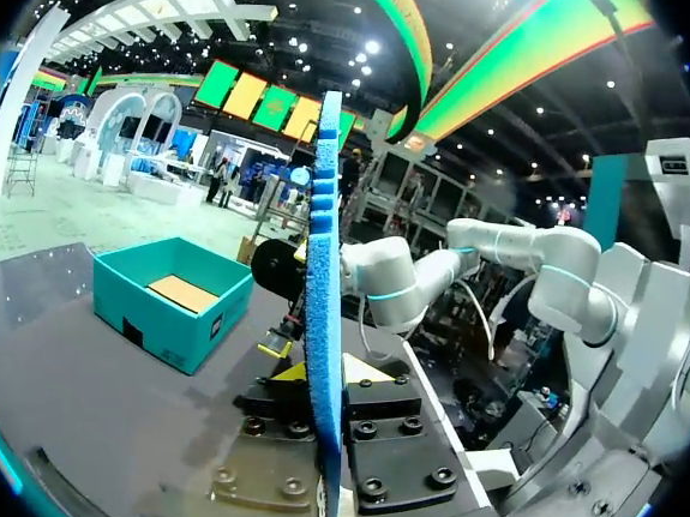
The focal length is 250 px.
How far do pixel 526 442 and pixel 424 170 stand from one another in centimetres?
233.1

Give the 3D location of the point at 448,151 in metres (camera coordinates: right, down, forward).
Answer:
(2.473, -2.574, 5.371)

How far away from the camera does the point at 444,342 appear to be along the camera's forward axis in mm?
3037

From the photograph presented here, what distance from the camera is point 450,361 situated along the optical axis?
2789 mm

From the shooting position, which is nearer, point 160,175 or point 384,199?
point 384,199

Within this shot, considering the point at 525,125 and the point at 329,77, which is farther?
the point at 329,77

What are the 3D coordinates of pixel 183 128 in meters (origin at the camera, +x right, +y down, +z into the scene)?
(-4.233, -3.420, 5.025)

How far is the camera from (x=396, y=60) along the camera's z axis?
3.687 meters

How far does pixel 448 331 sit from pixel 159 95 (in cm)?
758.0

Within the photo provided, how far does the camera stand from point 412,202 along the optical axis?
92.00 inches

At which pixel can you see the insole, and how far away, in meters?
(324,275), 0.058 meters

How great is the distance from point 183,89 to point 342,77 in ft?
14.029

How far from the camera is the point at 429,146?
507.8 centimetres

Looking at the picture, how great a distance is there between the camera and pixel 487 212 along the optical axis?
7.703 feet

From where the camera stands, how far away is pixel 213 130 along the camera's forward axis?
17.370 ft

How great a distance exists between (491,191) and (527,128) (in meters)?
2.029

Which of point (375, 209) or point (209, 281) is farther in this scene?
point (375, 209)

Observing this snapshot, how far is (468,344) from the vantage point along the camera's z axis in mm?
2777
